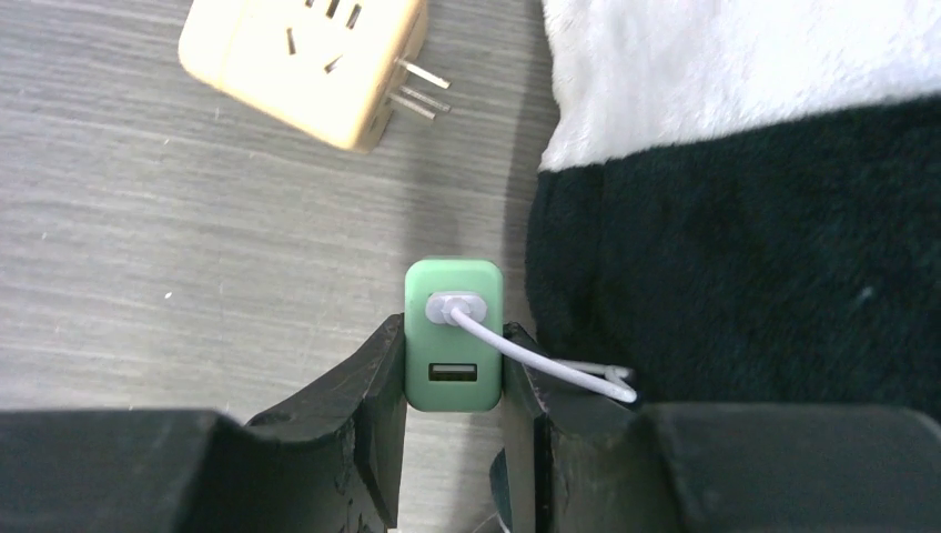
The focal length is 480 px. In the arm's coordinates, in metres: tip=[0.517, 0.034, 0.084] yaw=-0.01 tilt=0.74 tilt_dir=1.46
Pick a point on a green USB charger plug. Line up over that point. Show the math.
Green USB charger plug: at (452, 361)
Spot straight below the gripper: (455, 330)
Offset right in the image: about -0.003 m
Offset up in the image: about -0.001 m
Image right, in the arm's axes = (cos(yaw), sin(yaw)) = (cos(-0.01), sin(-0.01)) = (1.000, -0.010)
Image up, in the arm's axes = (-sin(yaw), cos(yaw)) = (0.010, 1.000)
Move = offset right * image right + offset up * image up = -0.003 * (1.000, -0.010) + (-0.001) * (0.010, 1.000) = (-0.003, -0.001) m
Target = tip + move = (0.517, 0.034) + (-0.003, -0.001) = (0.514, 0.033) m
Length of the move = sqrt((-0.003)^2 + (-0.001)^2) = 0.003 m
Lined up before moving (within 0.02 m)? 0.003 < 0.02, so yes
